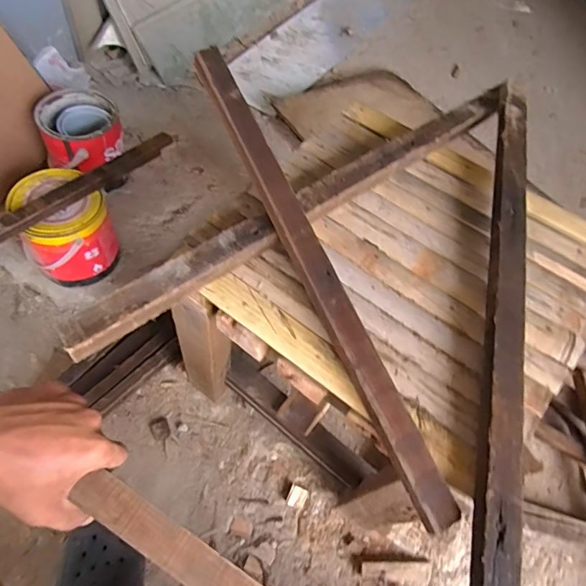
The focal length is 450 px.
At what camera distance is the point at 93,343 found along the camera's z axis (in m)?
0.383

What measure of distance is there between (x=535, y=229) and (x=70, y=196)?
697 millimetres

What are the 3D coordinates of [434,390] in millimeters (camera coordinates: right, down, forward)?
(131, 90, 418)

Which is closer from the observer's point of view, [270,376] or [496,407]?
[496,407]

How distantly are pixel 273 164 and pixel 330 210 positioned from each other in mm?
81

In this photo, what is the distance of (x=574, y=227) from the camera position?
536mm

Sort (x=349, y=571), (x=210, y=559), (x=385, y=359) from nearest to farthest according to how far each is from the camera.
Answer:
1. (x=210, y=559)
2. (x=385, y=359)
3. (x=349, y=571)

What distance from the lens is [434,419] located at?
0.405 m

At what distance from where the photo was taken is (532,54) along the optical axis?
5.011ft

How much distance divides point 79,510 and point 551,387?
0.433 metres

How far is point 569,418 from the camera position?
81.0 centimetres

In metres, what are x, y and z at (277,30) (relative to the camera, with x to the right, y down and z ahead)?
(-0.048, -0.815, 1.398)

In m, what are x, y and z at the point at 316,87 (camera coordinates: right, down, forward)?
(0.065, -0.572, 1.257)

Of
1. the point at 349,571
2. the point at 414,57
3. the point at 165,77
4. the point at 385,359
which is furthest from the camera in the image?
the point at 414,57

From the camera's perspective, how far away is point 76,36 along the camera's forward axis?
3.761ft

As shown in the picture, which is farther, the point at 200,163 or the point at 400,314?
the point at 200,163

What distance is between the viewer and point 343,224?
50.7 centimetres

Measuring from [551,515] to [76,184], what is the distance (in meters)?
0.949

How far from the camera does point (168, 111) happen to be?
1.166 m

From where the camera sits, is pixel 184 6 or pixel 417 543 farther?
pixel 184 6

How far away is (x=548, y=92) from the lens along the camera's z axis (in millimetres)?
1424

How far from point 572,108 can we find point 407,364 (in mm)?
1387

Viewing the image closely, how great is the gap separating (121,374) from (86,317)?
1.353 feet
